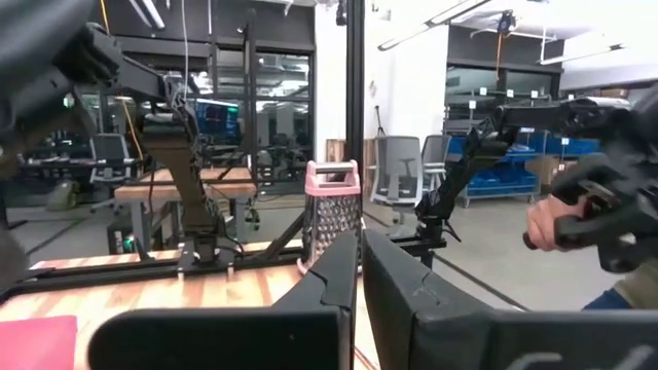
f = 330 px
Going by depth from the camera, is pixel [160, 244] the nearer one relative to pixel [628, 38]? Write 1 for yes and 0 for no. 1
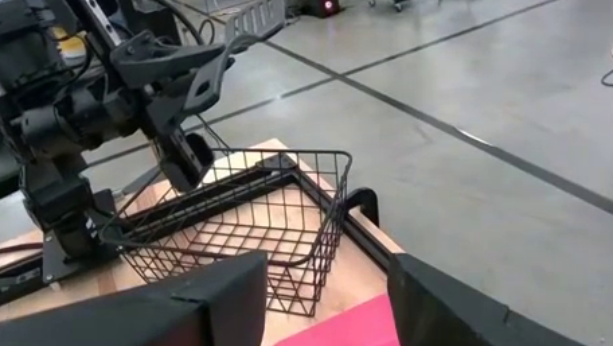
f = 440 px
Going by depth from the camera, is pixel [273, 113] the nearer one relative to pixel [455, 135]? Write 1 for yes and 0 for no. 0
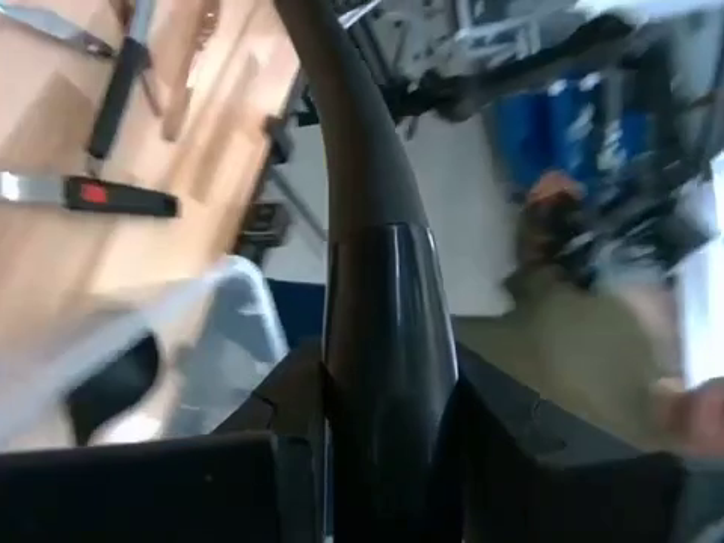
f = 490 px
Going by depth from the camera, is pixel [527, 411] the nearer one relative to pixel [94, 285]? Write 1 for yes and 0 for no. 1
